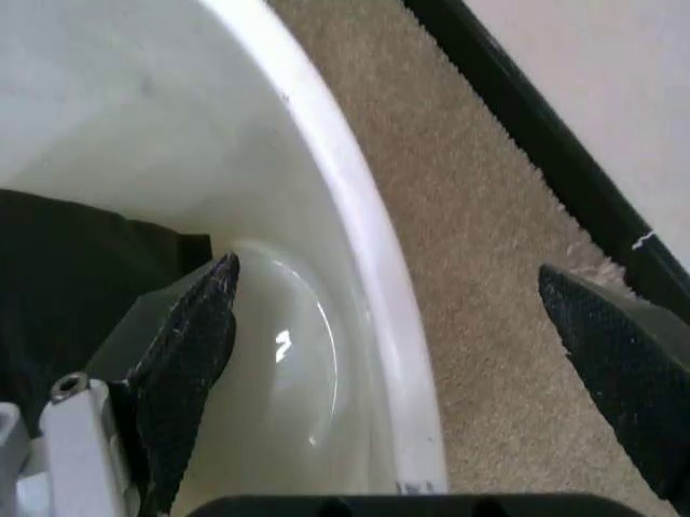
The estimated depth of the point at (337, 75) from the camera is 15 in.
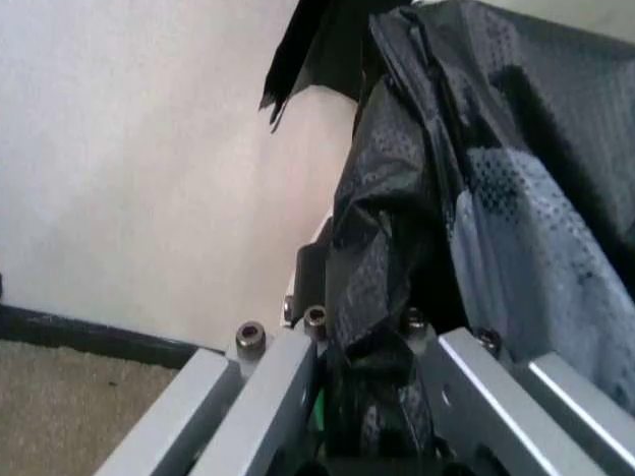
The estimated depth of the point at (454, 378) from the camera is 3 in.
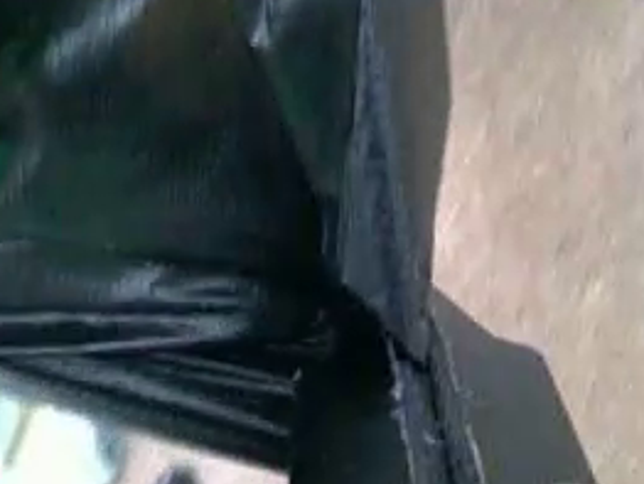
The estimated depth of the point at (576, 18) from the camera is 21 in.
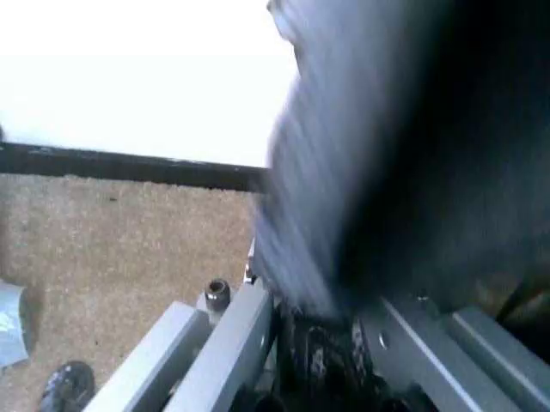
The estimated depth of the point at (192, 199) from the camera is 20 in.
